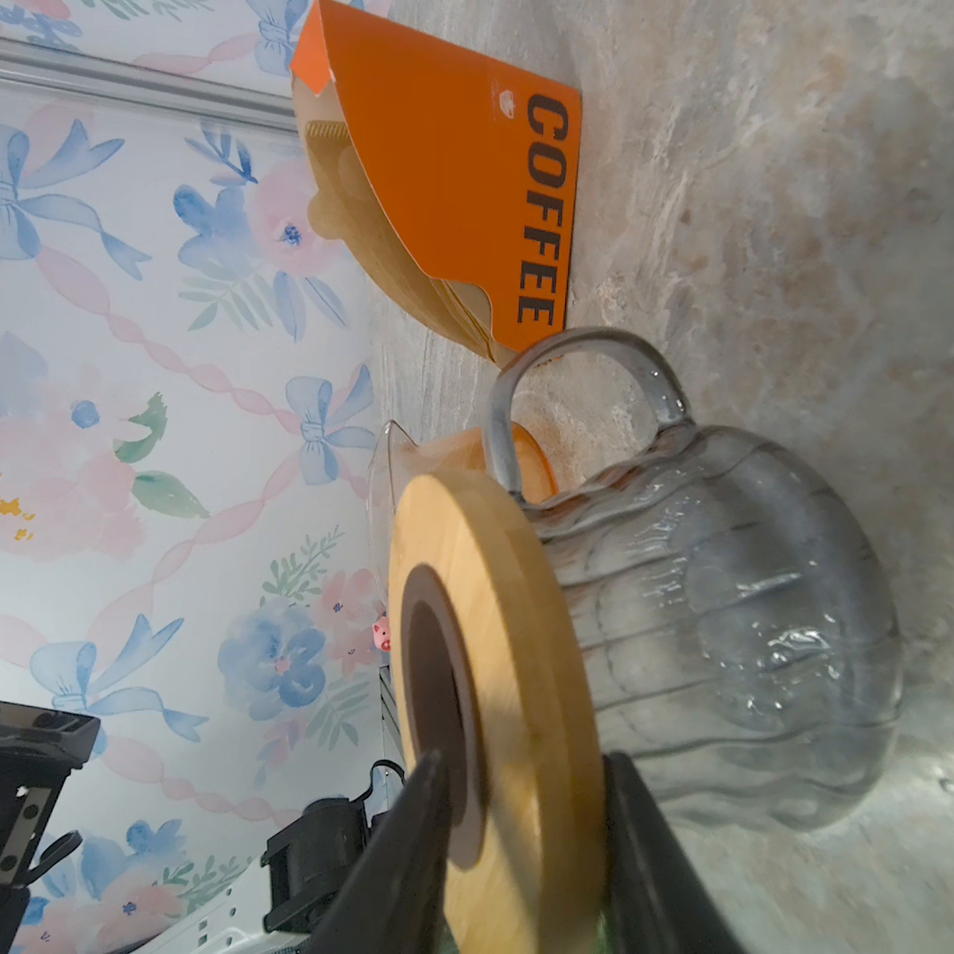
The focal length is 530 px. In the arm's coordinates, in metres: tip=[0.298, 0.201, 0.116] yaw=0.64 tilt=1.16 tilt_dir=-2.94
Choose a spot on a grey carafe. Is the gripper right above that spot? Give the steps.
Grey carafe: pixel (725, 618)
Spot straight below the gripper: (688, 727)
Error right in the image ≈ -0.002 m
Error up in the image ≈ 0.019 m
Image right, in the arm's axes = (cos(yaw), sin(yaw)) = (cos(0.64), sin(0.64)) = (0.802, 0.597)
Image up, in the arm's axes = (-sin(yaw), cos(yaw)) = (-0.597, 0.802)
Move = error right · image right + error up · image up = -0.002 · (0.802, 0.597) + 0.019 · (-0.597, 0.802) = (-0.013, 0.014) m
Goal = tip + move = (0.298, 0.201) + (-0.013, 0.014) = (0.285, 0.215) m
Distance to move = √((-0.013)² + 0.014²) = 0.019 m
Lined up (within 0.02 m)? 0.019 < 0.02, so yes
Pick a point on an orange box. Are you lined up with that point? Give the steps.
Orange box: pixel (461, 165)
Spot straight below the gripper: (688, 727)
Error right in the image ≈ -0.126 m
Error up in the image ≈ 0.157 m
Image right, in the arm's axes = (cos(yaw), sin(yaw)) = (cos(0.64), sin(0.64)) = (0.802, 0.597)
Image up, in the arm's axes = (-sin(yaw), cos(yaw)) = (-0.597, 0.802)
Move = error right · image right + error up · image up = -0.126 · (0.802, 0.597) + 0.157 · (-0.597, 0.802) = (-0.195, 0.051) m
Goal = tip + move = (0.298, 0.201) + (-0.195, 0.051) = (0.103, 0.252) m
Distance to move = √((-0.195)² + 0.051²) = 0.202 m
Lined up (within 0.02 m)? 0.202 ≥ 0.02, so no
